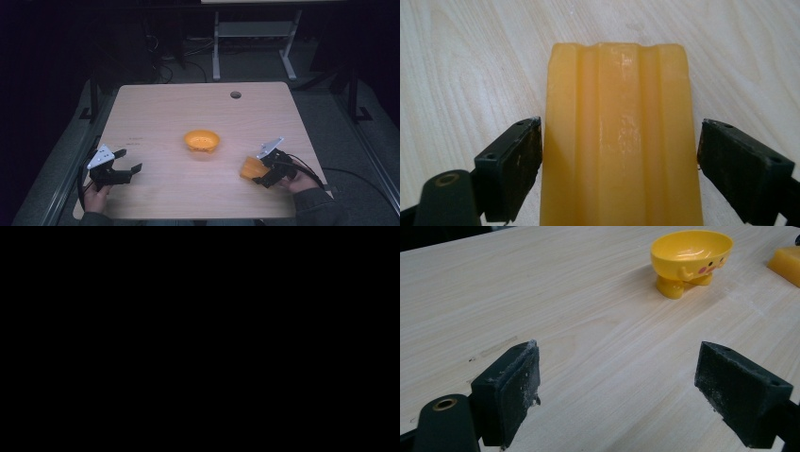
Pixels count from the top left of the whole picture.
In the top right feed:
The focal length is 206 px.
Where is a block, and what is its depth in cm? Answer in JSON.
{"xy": [619, 94], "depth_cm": 10.0}
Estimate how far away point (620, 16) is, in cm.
14.2
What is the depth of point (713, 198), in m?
0.119
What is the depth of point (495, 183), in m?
0.060
